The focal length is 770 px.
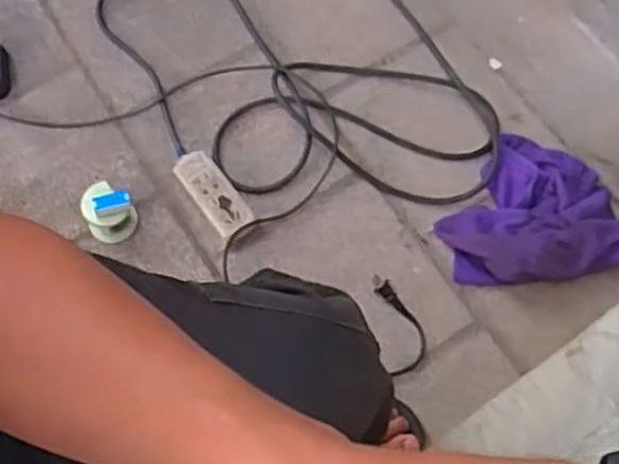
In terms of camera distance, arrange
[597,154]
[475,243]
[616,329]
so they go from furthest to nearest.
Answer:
[597,154], [475,243], [616,329]

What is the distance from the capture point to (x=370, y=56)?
113.1 cm

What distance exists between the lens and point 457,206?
105.2 cm

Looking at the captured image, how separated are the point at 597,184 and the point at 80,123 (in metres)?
0.702

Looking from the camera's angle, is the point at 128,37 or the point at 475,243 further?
the point at 128,37

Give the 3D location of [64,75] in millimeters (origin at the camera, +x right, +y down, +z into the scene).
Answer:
(-359, -229, 1090)

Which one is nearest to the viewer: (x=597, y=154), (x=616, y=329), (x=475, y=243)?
(x=616, y=329)

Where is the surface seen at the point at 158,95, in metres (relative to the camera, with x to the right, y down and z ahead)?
(-0.216, -0.195, 1.079)

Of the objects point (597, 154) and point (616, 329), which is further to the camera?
point (597, 154)

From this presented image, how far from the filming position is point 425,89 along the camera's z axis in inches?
44.05

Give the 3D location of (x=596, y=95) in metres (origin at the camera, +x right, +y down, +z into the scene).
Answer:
(0.399, -0.193, 1.135)

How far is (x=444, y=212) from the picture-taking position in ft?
3.443

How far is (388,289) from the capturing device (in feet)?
3.302

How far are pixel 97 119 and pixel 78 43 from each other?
14.1cm

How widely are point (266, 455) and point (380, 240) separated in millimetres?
781

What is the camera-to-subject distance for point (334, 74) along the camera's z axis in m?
1.113

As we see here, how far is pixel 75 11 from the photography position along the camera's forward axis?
1.131 meters

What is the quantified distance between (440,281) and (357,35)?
38.7 centimetres

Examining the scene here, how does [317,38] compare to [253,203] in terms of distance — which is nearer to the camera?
[253,203]

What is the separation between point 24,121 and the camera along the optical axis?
105.3 centimetres

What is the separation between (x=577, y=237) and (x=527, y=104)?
216 millimetres

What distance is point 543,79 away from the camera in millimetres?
1139

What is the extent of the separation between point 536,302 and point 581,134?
270 millimetres
